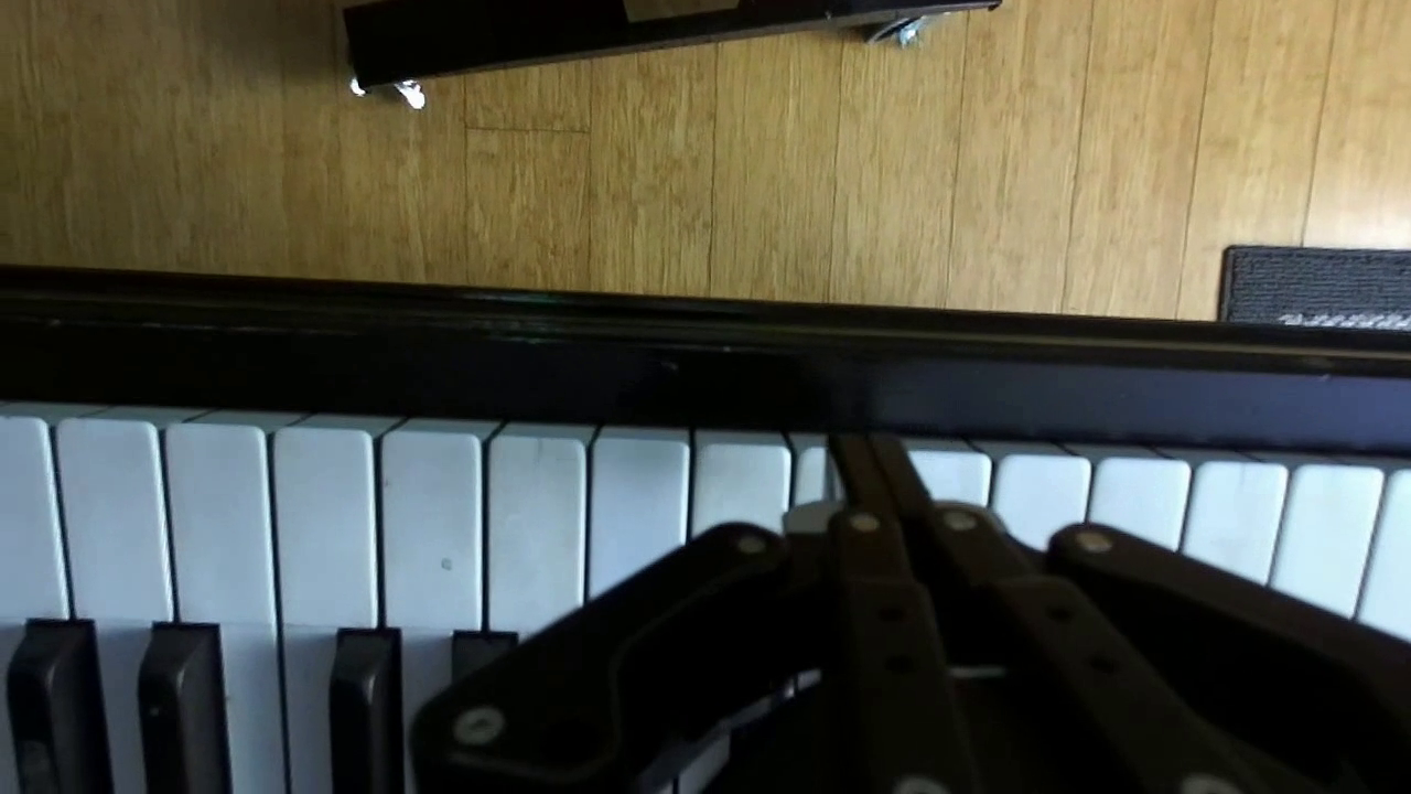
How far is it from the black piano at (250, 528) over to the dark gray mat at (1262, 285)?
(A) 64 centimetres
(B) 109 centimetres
B

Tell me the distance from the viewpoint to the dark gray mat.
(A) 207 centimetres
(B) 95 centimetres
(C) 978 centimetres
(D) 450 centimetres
B

